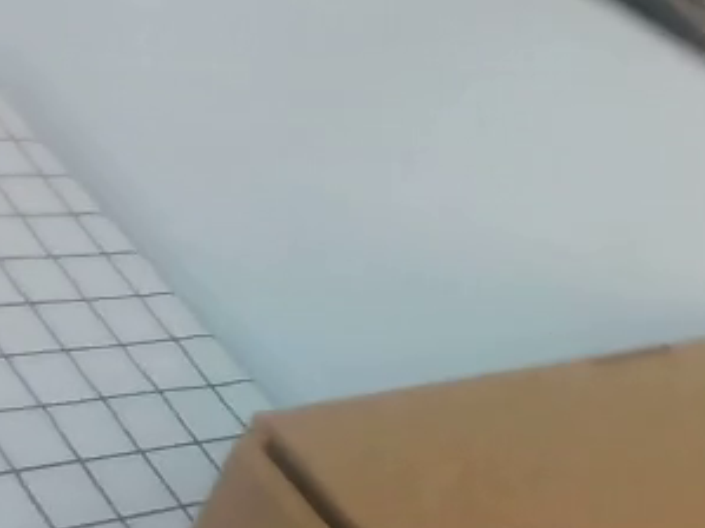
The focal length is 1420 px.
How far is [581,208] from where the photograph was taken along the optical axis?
0.747 m

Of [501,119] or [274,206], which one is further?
[274,206]

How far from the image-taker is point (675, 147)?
702 mm

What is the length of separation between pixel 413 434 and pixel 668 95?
13.40 inches

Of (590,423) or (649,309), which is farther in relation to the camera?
(649,309)

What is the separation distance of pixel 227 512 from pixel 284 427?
3.0cm

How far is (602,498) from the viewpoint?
43.1 centimetres

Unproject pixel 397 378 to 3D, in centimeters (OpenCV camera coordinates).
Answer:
(2.7, 6.9, 85.9)

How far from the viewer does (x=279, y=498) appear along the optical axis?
387 mm

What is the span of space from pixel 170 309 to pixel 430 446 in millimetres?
587

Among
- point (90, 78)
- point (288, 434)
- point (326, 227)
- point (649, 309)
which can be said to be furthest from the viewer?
point (90, 78)

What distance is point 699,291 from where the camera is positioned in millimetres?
696

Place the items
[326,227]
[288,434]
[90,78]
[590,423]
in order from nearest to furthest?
1. [288,434]
2. [590,423]
3. [326,227]
4. [90,78]

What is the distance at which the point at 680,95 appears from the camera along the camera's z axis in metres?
0.698

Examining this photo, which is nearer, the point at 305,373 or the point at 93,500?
the point at 93,500

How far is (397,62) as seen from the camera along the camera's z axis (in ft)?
2.761

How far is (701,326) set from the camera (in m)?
0.696

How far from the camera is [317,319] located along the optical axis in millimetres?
909

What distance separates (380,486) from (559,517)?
0.190ft

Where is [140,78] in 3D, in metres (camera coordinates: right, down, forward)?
(-0.148, -0.130, 1.028)

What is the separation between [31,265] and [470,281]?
32.3 centimetres

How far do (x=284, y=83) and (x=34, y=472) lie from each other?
29.2 centimetres

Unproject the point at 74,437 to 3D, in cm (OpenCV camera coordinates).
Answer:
(-16.0, 10.1, 83.3)
